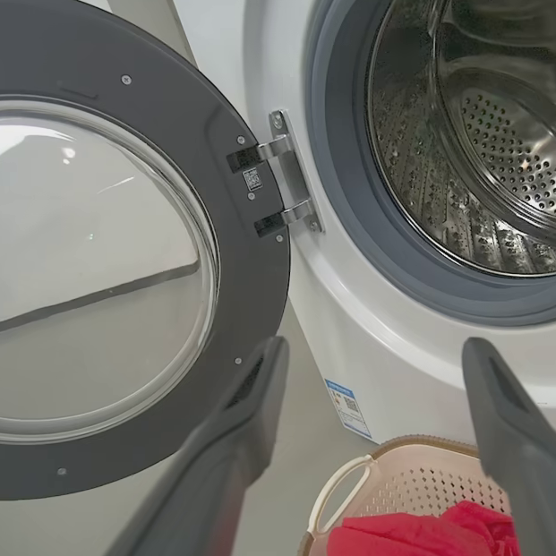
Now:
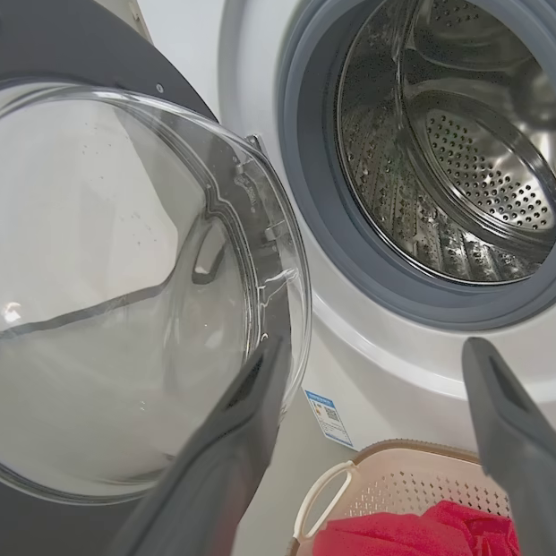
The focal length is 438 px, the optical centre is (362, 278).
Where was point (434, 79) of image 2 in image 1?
[472, 55]
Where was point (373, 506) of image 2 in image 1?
[391, 502]
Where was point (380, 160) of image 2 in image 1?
[410, 141]
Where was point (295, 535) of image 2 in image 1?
[310, 530]
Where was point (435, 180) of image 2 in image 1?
[468, 164]
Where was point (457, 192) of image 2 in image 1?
[490, 177]
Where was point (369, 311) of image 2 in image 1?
[394, 300]
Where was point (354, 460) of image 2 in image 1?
[373, 454]
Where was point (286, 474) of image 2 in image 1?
[303, 462]
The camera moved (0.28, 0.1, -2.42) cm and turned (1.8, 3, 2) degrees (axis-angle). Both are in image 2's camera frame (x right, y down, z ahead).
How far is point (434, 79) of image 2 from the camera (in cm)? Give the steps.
Match in image 1: (472, 55)
Lens distortion: small
With the camera's turn undone = (472, 55) rotated by (-1.8, -3, -2) degrees = (439, 71)
Disparity in y = 71 - 79 = -8 px, too small to triangulate
Depth by eye ~ 59.0 cm
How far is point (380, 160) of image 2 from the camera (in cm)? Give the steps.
Match in image 1: (410, 141)
Lens distortion: small
With the camera's turn undone = (410, 141) rotated by (-1.8, -3, -2) degrees = (382, 155)
Disparity in y = 155 - 160 = -5 px, too small to triangulate
Depth by eye ~ 59.3 cm
